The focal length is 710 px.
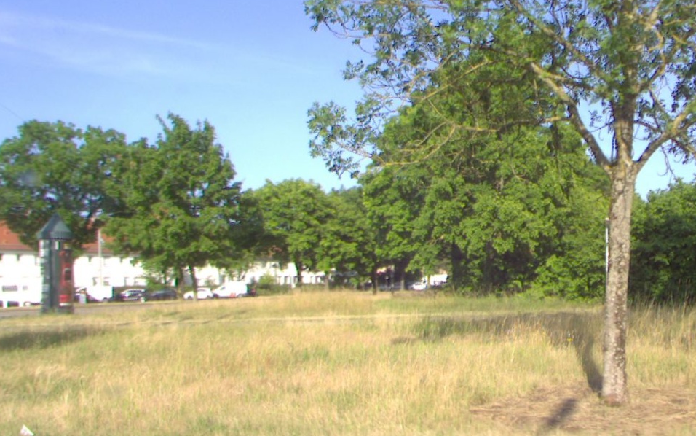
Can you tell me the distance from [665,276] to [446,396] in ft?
65.6

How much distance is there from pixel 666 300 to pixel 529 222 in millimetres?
6455

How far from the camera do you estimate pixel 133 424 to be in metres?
8.35

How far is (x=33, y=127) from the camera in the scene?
189 feet

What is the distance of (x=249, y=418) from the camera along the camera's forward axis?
859cm

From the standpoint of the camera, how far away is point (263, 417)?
28.2 feet

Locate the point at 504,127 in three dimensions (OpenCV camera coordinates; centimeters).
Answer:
(219, -122, 992)

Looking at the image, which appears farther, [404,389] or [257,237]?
[257,237]

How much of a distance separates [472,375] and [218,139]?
125 feet

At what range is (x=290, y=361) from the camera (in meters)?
14.5

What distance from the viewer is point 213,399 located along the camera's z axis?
10.1 meters

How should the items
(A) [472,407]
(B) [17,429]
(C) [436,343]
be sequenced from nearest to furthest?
1. (B) [17,429]
2. (A) [472,407]
3. (C) [436,343]

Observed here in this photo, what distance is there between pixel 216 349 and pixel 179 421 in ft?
30.3

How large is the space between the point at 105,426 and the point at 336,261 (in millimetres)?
45940

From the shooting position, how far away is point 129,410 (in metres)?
9.23

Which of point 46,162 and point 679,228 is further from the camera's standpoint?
point 46,162

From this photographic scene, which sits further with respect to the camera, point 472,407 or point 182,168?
point 182,168

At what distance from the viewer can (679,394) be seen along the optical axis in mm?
9544

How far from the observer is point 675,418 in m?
7.62

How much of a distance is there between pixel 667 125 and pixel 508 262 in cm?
2904

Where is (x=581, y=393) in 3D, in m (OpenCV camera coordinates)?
(3.42, 2.46, 9.99)

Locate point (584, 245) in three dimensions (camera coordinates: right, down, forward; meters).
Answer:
(10.68, 1.12, 31.25)

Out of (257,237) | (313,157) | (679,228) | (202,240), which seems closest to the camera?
(313,157)
